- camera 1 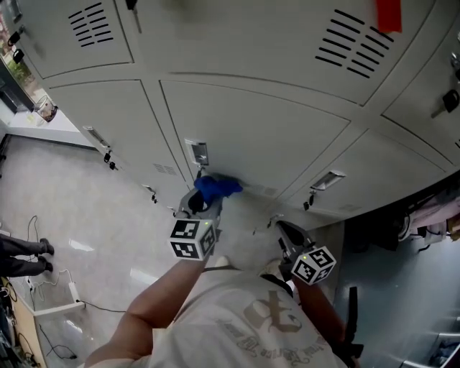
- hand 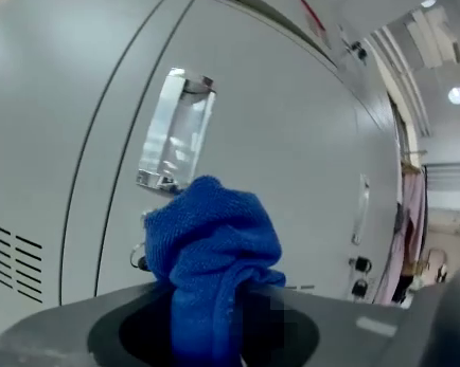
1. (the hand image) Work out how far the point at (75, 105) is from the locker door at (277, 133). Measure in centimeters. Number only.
17.8
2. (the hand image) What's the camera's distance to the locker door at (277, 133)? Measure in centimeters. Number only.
15.8
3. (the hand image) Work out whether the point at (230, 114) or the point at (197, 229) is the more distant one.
point at (230, 114)
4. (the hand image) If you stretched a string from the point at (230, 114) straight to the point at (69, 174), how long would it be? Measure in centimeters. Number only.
13.8
